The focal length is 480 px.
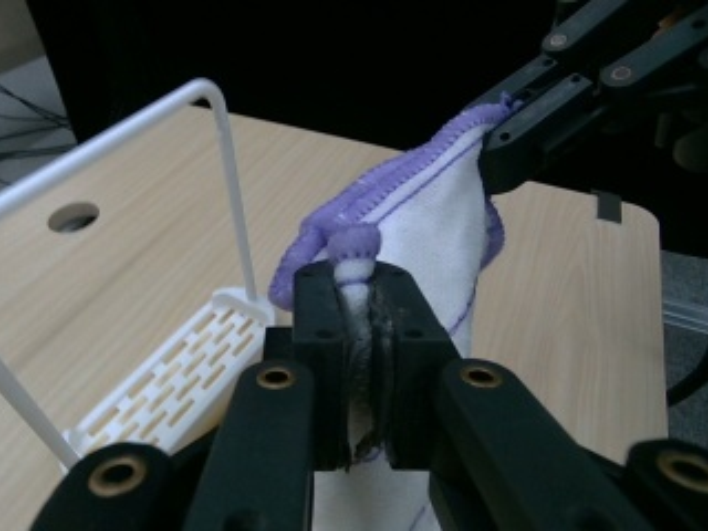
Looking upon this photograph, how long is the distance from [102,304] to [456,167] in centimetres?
33.6

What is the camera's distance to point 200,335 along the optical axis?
1.111 feet

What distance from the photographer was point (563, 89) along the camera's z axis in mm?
151

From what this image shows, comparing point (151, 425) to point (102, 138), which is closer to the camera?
point (102, 138)

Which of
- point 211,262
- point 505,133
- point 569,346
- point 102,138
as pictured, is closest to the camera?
point 505,133

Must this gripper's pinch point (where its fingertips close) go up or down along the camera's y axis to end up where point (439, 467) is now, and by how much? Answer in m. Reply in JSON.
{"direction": "down", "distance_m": 0.024}

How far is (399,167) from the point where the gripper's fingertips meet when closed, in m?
0.04

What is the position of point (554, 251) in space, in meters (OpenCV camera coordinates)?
(0.176, -0.013, 0.442)

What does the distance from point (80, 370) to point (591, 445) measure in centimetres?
34.4

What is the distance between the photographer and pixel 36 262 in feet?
1.32

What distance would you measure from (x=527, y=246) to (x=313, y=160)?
24.2 centimetres

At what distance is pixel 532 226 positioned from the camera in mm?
466

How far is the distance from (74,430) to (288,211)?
0.879ft

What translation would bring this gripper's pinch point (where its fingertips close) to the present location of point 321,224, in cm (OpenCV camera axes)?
(-0.8, -1.8, 1.3)

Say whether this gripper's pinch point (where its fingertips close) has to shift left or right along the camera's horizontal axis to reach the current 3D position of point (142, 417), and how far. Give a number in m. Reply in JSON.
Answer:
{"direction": "left", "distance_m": 0.132}

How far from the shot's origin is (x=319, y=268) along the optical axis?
0.11 m

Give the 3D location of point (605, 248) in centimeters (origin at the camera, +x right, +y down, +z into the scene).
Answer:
(22.2, -1.5, 44.8)

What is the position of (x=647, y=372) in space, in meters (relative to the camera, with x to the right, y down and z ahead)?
(0.204, 0.075, 0.354)

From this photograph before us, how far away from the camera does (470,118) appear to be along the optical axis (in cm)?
15.3

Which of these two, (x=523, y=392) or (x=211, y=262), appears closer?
(x=523, y=392)

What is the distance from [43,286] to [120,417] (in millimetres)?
166

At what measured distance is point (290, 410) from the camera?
0.06m

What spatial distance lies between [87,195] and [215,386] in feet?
0.98

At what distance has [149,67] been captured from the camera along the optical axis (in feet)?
4.32

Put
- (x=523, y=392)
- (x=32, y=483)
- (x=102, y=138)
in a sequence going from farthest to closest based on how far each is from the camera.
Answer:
(x=32, y=483) → (x=102, y=138) → (x=523, y=392)

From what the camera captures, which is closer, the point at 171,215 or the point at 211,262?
the point at 211,262

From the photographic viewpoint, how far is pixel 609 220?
47.8 centimetres
